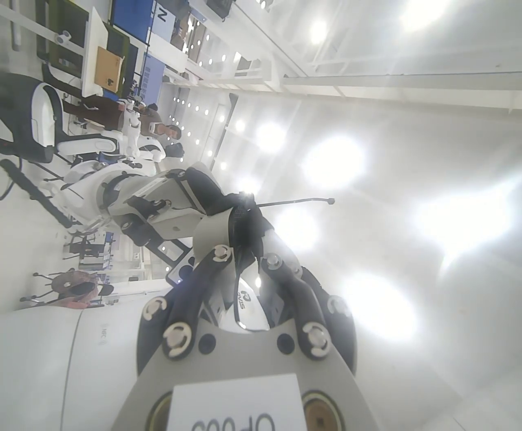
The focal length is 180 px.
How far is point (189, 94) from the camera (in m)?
6.95
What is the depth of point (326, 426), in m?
0.04
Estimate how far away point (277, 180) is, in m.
4.55
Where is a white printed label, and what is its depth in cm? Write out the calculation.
Position in the image: (267, 403)
Edge pixels: (171, 402), (301, 402)
Apparent span = 301 - 171 = 130 px
Actual span: about 3.3 cm
Distance = focal length * actual span / apparent span = 180 * 3.3 / 130 = 4.6 cm
